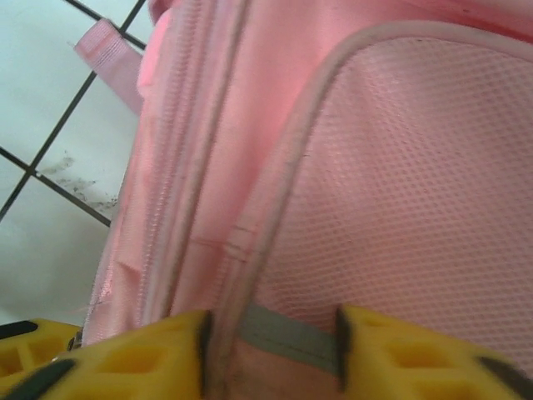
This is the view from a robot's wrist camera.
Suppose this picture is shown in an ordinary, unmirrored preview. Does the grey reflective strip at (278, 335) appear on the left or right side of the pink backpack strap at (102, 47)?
right
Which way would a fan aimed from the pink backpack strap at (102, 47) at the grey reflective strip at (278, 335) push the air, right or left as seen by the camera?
right
